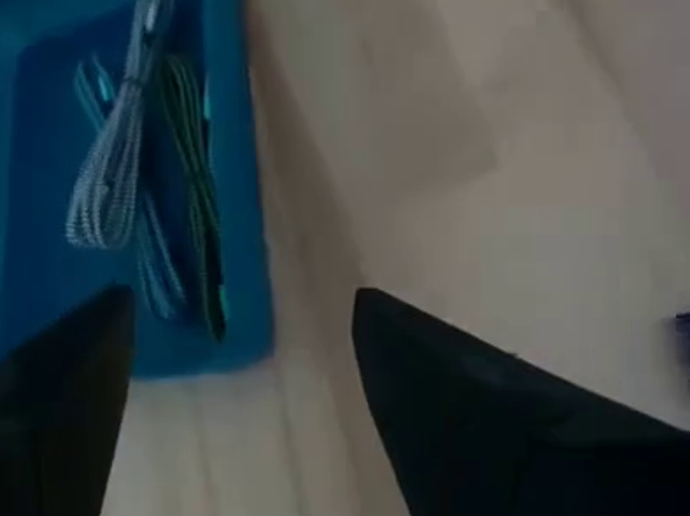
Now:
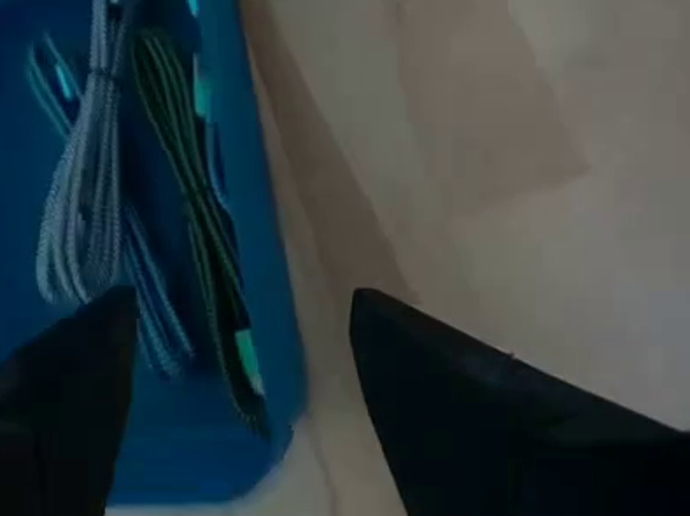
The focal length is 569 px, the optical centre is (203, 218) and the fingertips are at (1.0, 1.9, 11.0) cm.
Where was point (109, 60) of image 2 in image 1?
[140, 72]
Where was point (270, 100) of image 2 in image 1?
[266, 113]
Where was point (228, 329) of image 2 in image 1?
[214, 284]
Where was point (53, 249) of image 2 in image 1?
[81, 205]
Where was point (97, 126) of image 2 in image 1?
[125, 120]
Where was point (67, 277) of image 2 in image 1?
[90, 227]
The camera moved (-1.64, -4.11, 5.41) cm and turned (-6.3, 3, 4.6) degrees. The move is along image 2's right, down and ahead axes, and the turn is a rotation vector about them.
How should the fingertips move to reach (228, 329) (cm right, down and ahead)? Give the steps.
In image 1: (214, 284)
Lens distortion: small
Corrected for the turn = (214, 284) rotated by (6.3, -3, -4.6) degrees = (187, 221)
Shift in y = 221 - 329 = -108 px
Pixels from centre = 221 - 218 = 3 px
Depth = (focal length * move down - pixels from centre * move ahead) / shift = (569 * (-4.11) - 3 * 5.41) / (-108) = (-2338.59 - 16.23) / (-108) = -2354.82 / (-108) = 21.8 cm
Right of the camera = (x - centre x) * depth / focal length = (228 - 203) * 21.8 / 569 = 1.0 cm
Down from the camera = (y - centre y) * depth / focal length = (329 - 218) * 21.8 / 569 = 4.3 cm
Offset = (right, down, depth) - fingertips = (1.0, 4.3, 21.8) - (1.0, 1.9, 11.0) = (0.0, 2.4, 10.8) cm
Would the fingertips close on that exact spot? no
